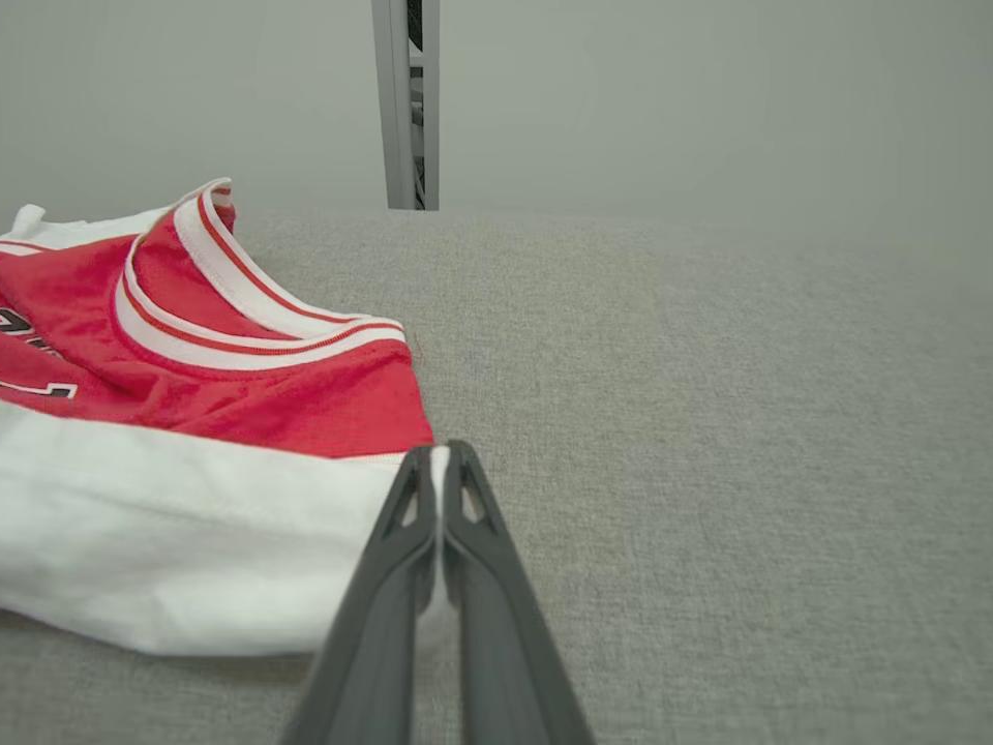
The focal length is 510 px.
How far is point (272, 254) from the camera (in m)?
0.298
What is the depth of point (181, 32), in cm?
54.6
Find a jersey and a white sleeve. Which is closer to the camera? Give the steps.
Jersey: pixel (108, 322), depth ≈ 22.2 cm
White sleeve: pixel (172, 541), depth ≈ 11.5 cm
Compare the depths: 11.5 < 22.2
Closer to the camera: white sleeve
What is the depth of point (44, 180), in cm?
66.5
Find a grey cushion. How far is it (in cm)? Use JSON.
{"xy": [775, 425], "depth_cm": 19.8}
